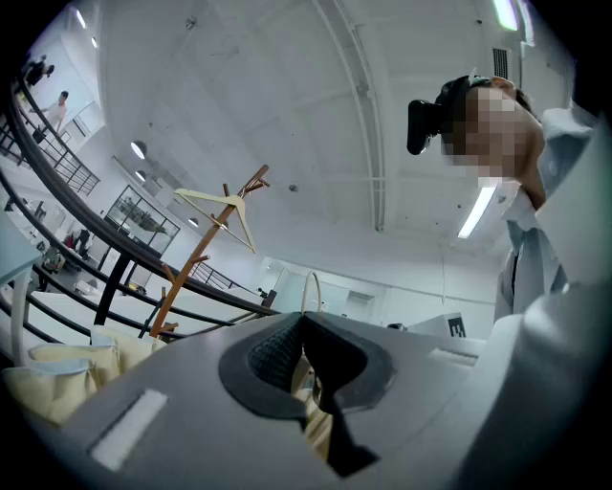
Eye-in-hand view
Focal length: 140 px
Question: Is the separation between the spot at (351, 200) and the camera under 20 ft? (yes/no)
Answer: Yes

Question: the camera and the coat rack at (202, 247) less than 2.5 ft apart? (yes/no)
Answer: Yes

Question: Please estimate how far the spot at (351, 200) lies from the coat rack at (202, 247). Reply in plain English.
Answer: 10.2 ft

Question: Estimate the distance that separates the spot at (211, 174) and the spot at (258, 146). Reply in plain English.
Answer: Somewhere around 7.6 ft.

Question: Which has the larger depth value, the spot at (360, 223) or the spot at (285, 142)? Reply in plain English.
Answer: I think the spot at (360, 223).

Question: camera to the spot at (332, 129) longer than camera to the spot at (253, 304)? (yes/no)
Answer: Yes

